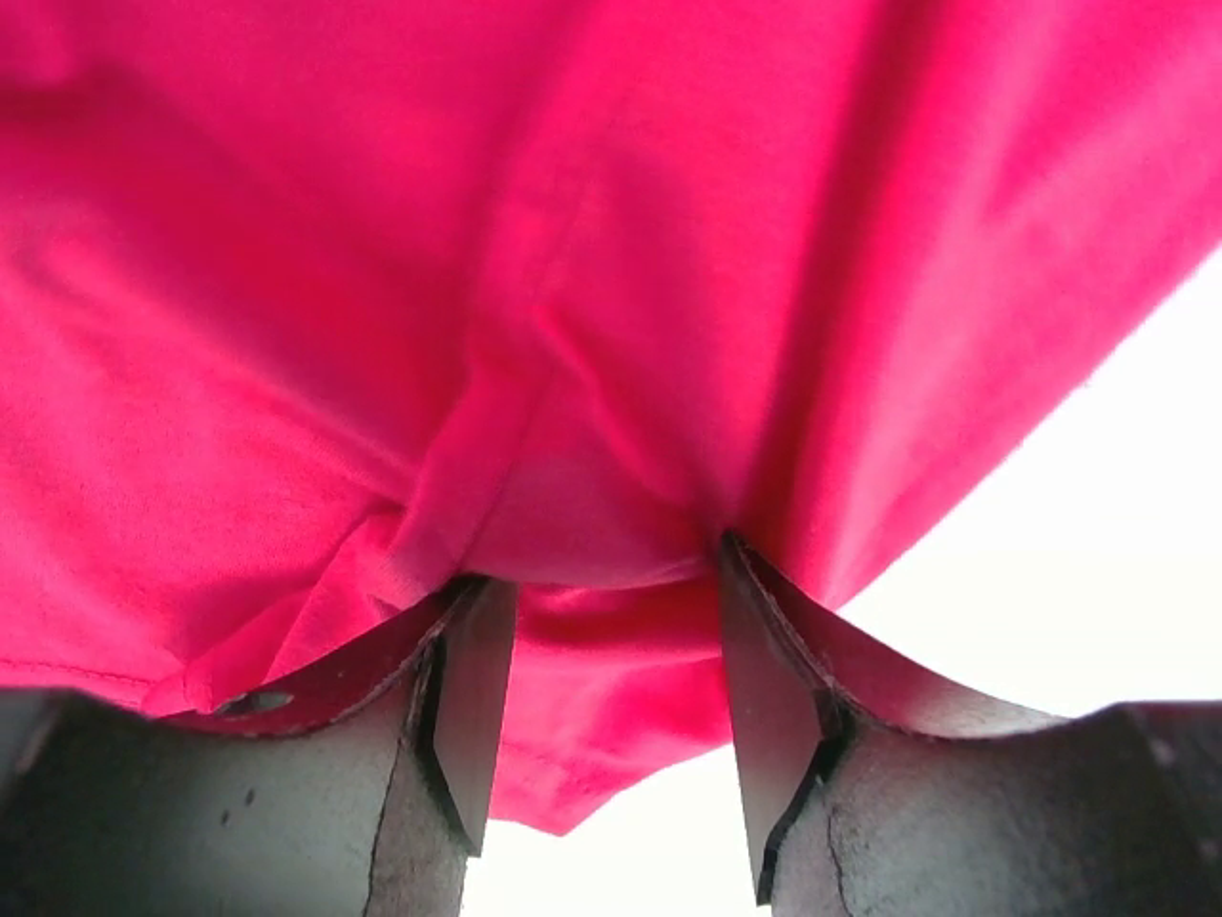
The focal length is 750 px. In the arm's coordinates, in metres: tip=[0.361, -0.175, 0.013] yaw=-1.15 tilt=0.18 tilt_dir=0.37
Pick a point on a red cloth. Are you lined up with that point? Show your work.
Red cloth: pixel (392, 297)
Where the gripper would land: (613, 554)
Error right in the image ≈ -0.033 m
Error up in the image ≈ 0.055 m
Image right, in the arm's axes = (cos(yaw), sin(yaw)) = (cos(-1.15), sin(-1.15)) = (0.408, -0.913)
Image up, in the arm's axes = (-sin(yaw), cos(yaw)) = (0.913, 0.408)
Move = error right * image right + error up * image up = -0.033 * (0.408, -0.913) + 0.055 * (0.913, 0.408) = (0.037, 0.053) m
Target = tip + move = (0.361, -0.175) + (0.037, 0.053) = (0.398, -0.122) m
Distance to move = sqrt(0.037^2 + 0.053^2) = 0.065 m
Lined up (within 0.02 m)? 0.065 >= 0.02, so no
